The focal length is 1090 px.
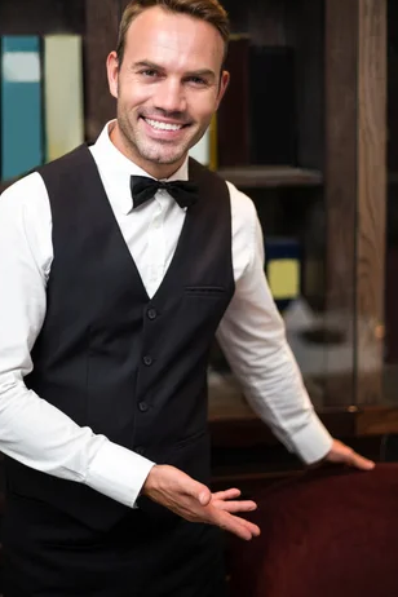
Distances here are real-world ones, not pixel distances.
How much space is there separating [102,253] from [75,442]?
0.33 metres

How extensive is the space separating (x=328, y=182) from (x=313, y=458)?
2.32 feet

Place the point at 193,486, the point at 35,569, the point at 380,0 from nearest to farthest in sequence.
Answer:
the point at 193,486, the point at 35,569, the point at 380,0

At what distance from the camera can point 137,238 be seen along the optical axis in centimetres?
192

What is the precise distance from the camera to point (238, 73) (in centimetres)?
253

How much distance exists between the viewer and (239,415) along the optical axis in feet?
8.30

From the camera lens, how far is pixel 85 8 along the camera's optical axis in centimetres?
236

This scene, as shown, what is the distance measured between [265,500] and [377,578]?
261mm

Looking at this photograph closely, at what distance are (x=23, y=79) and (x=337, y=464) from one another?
108 cm

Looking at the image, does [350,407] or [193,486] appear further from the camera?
[350,407]

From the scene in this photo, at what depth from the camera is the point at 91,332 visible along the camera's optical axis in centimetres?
187

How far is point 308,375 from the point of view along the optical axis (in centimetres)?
260

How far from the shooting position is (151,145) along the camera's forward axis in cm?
185

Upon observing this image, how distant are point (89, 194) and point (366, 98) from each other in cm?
87

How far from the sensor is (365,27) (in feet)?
8.00

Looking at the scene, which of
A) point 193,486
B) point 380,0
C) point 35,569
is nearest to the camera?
point 193,486

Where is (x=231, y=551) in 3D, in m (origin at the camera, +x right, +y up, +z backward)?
(0.06, -0.44, -1.90)

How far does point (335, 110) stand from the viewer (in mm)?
2484

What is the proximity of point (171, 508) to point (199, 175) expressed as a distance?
66 centimetres

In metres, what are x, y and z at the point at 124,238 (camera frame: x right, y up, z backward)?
(-0.13, 0.10, -1.90)

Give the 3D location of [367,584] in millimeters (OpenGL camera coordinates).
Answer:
(264, -449, -1728)

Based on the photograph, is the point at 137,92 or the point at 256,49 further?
the point at 256,49
